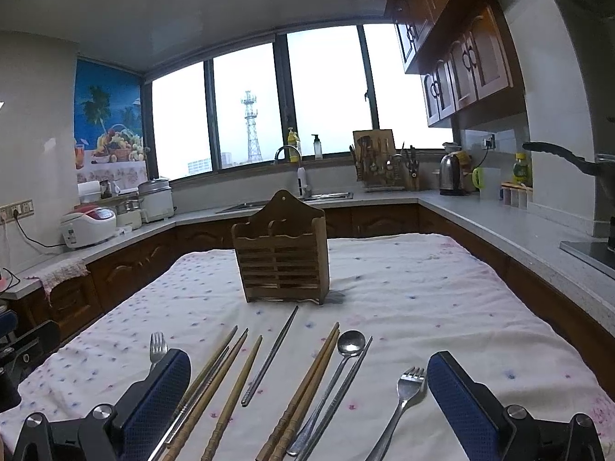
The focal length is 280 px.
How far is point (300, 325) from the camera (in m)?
0.41
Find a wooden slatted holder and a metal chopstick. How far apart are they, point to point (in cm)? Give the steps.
Wooden slatted holder: pixel (282, 245), depth: about 45.7 cm
Metal chopstick: pixel (336, 403), depth: about 25.3 cm
Gap across the image: about 18.2 cm
Depth gap = 45.7 - 25.3 = 20.4 cm
Distance = sqrt(gap across the image^2 + depth gap^2) = sqrt(18.2^2 + 20.4^2) = 27.3 cm
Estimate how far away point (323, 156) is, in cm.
199.6
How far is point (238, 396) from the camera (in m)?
0.27
